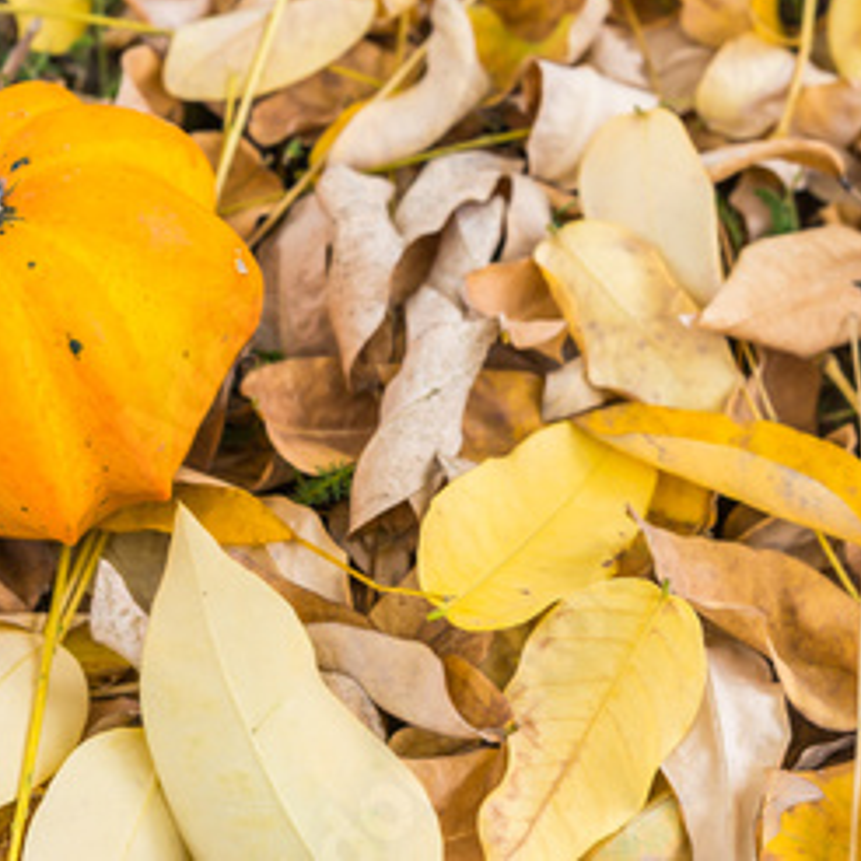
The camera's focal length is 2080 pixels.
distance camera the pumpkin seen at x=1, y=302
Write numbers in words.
Thirty-five centimetres
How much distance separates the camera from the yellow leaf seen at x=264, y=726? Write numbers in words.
Thirty-four centimetres
